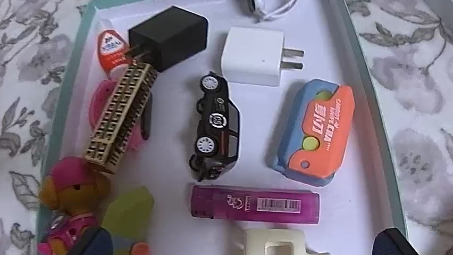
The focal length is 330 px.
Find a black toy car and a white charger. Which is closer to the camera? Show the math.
Black toy car: at (214, 149), depth ≈ 19.1 cm
White charger: at (253, 53), depth ≈ 22.4 cm
Comparison: 19.1 < 22.4
Closer: black toy car
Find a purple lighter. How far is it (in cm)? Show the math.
Location: (208, 202)
Edges: (190, 201), (319, 208)
Span in pixels = √((319 − 190)² + (208 − 201)²) = 129 px
Physical span ≈ 7.9 cm
Depth = focal length × physical span ÷ span in pixels = 330 × 7.9 ÷ 129 = 20.2 cm
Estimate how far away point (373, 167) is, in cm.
20.4
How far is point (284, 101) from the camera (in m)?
0.24
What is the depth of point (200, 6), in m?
0.29
